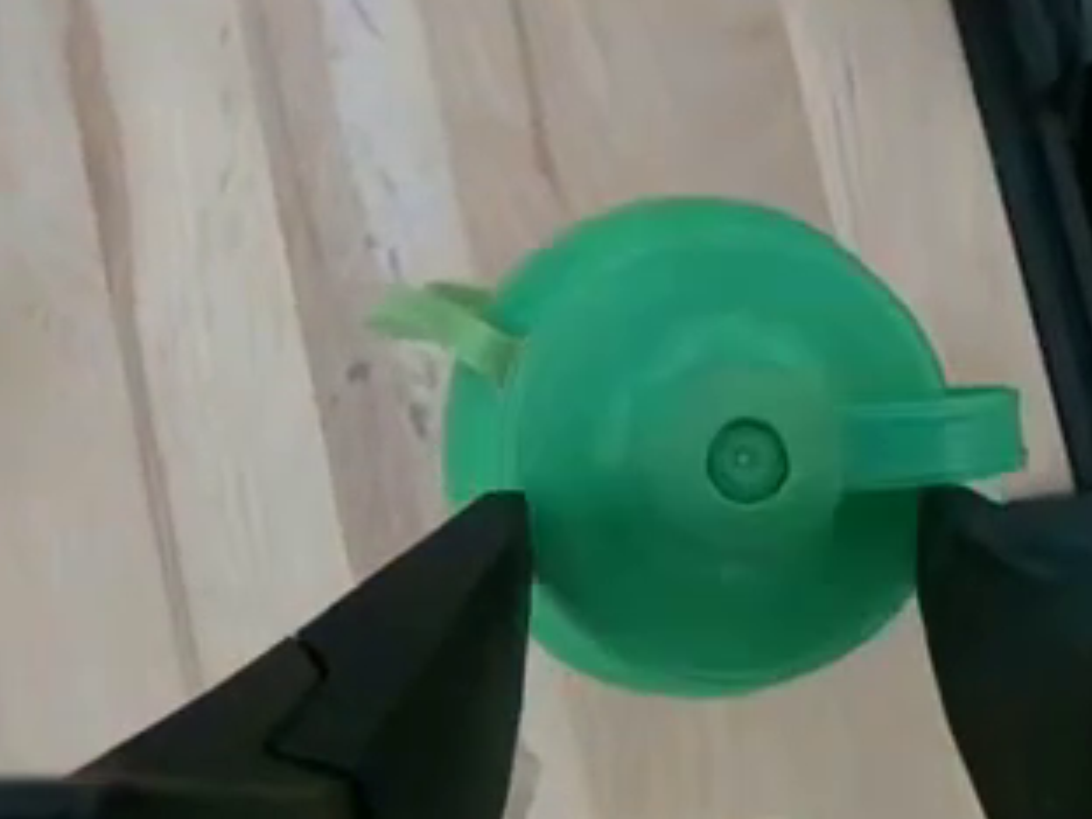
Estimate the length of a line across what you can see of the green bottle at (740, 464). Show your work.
True size: about 4.7 cm
Endpoints: (629, 203), (826, 664)
Size in the image = sqrt((826 - 629)^2 + (664 - 203)^2) = 501 px
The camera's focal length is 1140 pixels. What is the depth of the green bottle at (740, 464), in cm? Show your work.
Distance from the camera = focal length * true size / size in the image = 1140 * 4.7 / 501 = 10.7 cm
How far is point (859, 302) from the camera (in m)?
0.109
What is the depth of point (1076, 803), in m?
0.076
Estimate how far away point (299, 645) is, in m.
0.073
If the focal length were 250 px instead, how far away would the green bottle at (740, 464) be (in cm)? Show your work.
Distance from the camera = focal length * true size / size in the image = 250 * 4.7 / 501 = 2.3 cm
